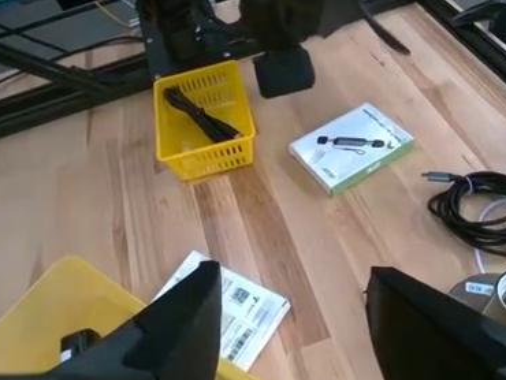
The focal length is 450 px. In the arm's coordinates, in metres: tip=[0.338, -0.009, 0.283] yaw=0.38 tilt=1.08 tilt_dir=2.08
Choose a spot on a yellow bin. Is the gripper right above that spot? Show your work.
Yellow bin: pixel (198, 157)
Spot straight below the gripper: below the picture
Offset right in the picture ≈ -0.136 m
Offset up in the picture ≈ 0.313 m
Picture right, in the arm's axes = (cos(yaw), sin(yaw)) = (cos(0.38), sin(0.38)) = (0.929, 0.371)
Picture up, in the arm's axes = (-sin(yaw), cos(yaw)) = (-0.371, 0.929)
Move = offset right * picture right + offset up * picture up = -0.136 * (0.929, 0.371) + 0.313 * (-0.371, 0.929) = (-0.242, 0.240) m
Target = tip + move = (0.338, -0.009) + (-0.242, 0.240) = (0.096, 0.231) m
Length of the move = sqrt((-0.242)^2 + 0.240^2) = 0.341 m
Lined up (within 0.02 m)? 0.341 >= 0.02, so no
